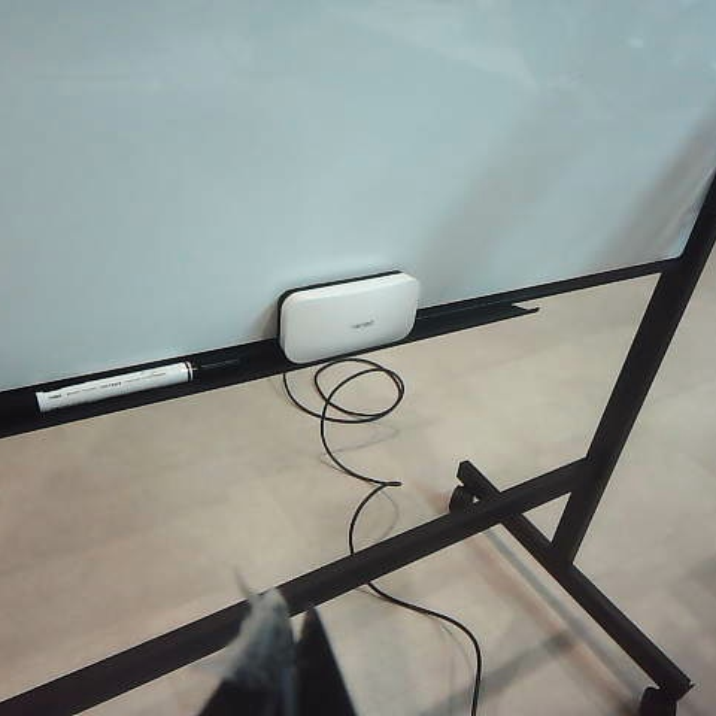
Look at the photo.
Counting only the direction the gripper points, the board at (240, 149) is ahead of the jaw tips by 41.2 centimetres.
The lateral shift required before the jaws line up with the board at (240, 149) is 7.5 centimetres to the left.
